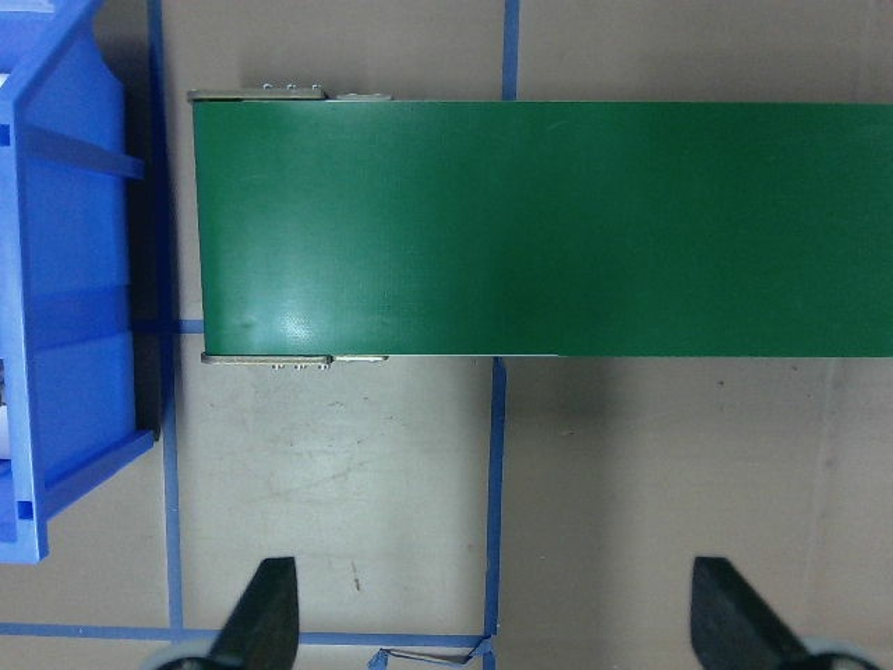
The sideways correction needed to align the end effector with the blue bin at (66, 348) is 23.6 cm left.
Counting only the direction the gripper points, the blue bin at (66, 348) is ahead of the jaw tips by 21.7 cm.
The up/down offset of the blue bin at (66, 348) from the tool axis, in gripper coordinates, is 2.7 cm up.
